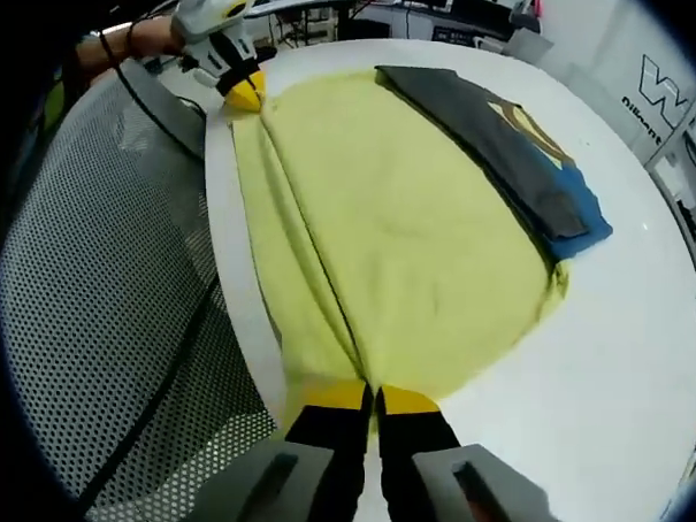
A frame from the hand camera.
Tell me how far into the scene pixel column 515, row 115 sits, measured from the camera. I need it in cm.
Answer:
Its depth is about 23.2 cm.
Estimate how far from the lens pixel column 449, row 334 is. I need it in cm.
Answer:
Approximately 12.2 cm.
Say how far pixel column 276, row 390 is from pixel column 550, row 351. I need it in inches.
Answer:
Roughly 6.8 in.
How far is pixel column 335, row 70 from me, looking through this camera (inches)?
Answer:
Its depth is about 10.9 in.
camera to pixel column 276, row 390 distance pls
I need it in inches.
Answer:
Close to 4.4 in.
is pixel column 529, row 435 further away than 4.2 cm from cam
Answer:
yes
